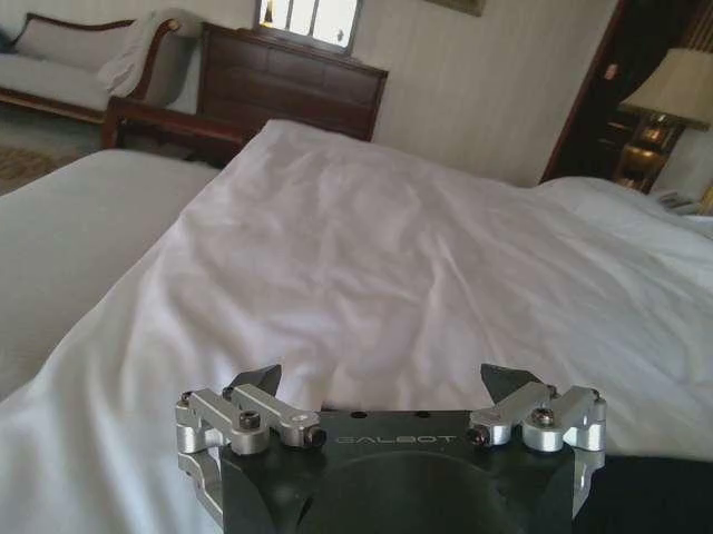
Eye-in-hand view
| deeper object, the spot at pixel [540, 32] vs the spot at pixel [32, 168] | The spot at pixel [540, 32] |
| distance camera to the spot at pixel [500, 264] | 0.76 m |
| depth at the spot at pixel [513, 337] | 0.53 m |
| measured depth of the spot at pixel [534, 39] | 3.25 m |
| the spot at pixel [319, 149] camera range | 1.23 m |
